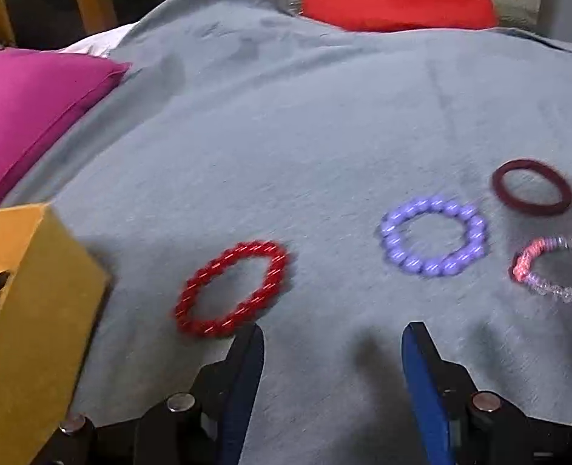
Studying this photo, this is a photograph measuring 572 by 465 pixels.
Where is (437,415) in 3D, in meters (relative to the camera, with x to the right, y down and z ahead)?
(0.034, 0.043, 0.075)

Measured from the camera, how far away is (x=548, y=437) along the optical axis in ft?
0.197

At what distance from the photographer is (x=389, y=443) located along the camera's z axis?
122 mm

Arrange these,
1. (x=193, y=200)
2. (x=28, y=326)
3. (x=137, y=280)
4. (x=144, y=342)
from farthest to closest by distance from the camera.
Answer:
1. (x=193, y=200)
2. (x=137, y=280)
3. (x=144, y=342)
4. (x=28, y=326)

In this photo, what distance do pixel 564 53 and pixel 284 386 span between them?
2.059 feet

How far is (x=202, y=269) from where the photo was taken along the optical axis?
0.207m

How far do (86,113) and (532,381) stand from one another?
455 millimetres

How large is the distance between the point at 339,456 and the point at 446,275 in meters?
0.099

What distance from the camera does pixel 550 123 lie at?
256mm

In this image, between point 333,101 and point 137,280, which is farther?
point 333,101

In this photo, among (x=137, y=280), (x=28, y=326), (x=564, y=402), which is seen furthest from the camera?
(x=137, y=280)

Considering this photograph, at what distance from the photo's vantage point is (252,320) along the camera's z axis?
0.180 meters

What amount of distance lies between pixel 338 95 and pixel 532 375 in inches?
11.40

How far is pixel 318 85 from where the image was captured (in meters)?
0.363

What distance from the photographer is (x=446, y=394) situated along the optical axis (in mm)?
78

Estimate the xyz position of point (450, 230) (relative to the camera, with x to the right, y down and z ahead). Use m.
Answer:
(0.089, -0.001, 0.189)

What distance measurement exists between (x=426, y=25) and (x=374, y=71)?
339 mm

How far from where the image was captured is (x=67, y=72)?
0.346 meters

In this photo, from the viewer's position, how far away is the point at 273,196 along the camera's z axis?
240 millimetres

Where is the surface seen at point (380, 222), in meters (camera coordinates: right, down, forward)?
(0.053, -0.006, 0.204)

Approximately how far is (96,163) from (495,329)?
35.4 cm

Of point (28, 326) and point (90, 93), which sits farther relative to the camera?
point (90, 93)

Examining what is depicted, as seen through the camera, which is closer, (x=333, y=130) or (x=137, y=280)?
(x=137, y=280)
